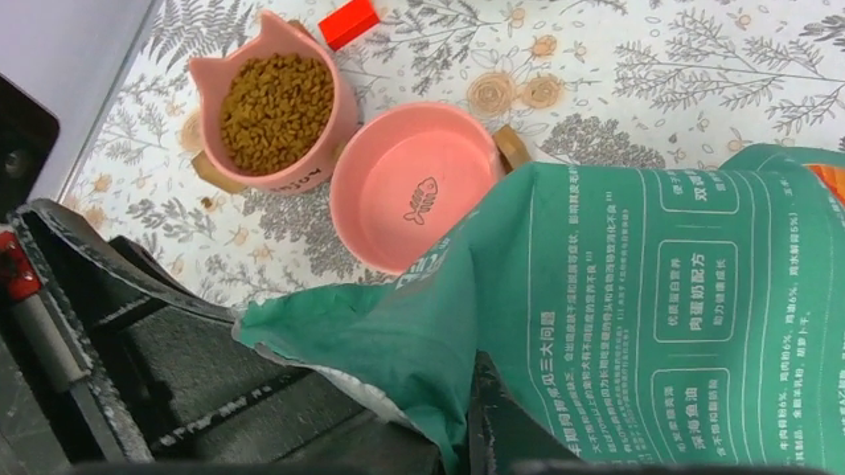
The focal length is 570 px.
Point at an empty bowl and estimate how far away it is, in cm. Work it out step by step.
Position in the image: (396, 170)
Opposite edges: (341, 239), (471, 117)
Apparent size = √((471 − 341)² + (239 − 117)²) = 178 px
Real size ≈ 12.7 cm
Distance = focal length × real size ÷ apparent size = 570 × 12.7 ÷ 178 = 40.7 cm
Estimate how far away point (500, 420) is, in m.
0.096
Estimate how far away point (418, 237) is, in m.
0.421
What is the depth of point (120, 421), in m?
0.147
